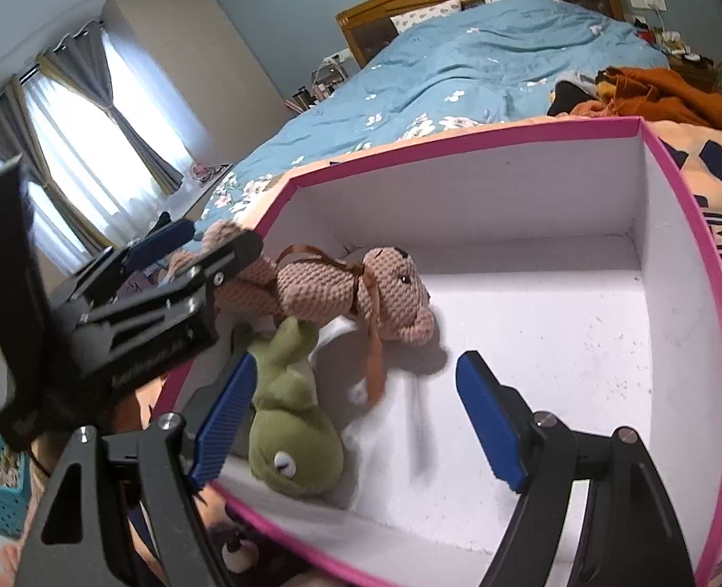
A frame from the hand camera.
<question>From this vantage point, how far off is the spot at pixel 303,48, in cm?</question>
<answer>about 188.7 cm</answer>
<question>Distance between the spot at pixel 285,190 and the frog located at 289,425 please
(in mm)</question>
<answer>about 193 mm</answer>
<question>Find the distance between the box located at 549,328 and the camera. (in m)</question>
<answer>about 0.190 m</answer>
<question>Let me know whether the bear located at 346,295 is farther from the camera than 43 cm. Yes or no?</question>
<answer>no</answer>
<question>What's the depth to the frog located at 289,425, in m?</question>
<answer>about 0.182 m</answer>
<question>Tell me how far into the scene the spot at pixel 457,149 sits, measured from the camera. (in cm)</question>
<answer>about 19.3 cm</answer>
